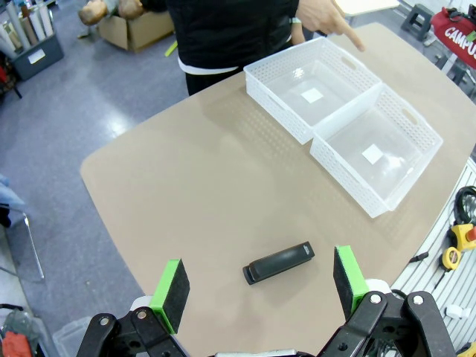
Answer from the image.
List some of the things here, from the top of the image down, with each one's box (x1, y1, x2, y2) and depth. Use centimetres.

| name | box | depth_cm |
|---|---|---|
| black step stool | [401, 4, 434, 41] | 243.4 |
| cardboard box | [98, 12, 174, 51] | 189.8 |
| dark gray storage bin | [13, 33, 64, 80] | 191.6 |
| white plastic basket | [244, 37, 381, 144] | 65.1 |
| white plastic basket | [310, 84, 443, 218] | 57.8 |
| clear plastic container | [53, 317, 91, 357] | 105.9 |

